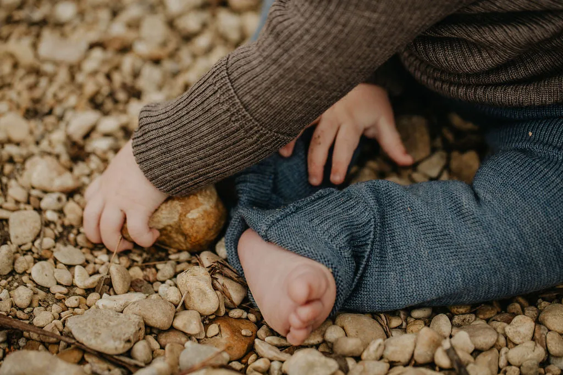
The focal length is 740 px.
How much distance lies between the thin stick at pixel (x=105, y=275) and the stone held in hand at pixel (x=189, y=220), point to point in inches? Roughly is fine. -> 3 inches
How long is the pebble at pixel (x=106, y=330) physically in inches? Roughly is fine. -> 2 inches
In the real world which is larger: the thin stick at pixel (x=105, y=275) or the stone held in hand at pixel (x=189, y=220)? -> the stone held in hand
